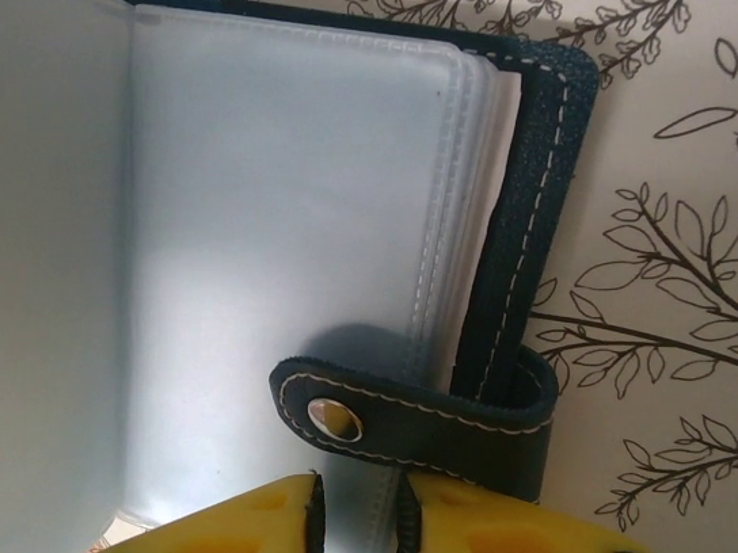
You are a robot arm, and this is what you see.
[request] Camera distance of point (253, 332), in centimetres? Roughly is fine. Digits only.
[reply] 9
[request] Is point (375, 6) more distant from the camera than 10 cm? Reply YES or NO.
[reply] NO
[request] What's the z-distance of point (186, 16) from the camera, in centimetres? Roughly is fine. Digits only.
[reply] 8
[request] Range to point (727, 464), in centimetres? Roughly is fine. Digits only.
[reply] 8
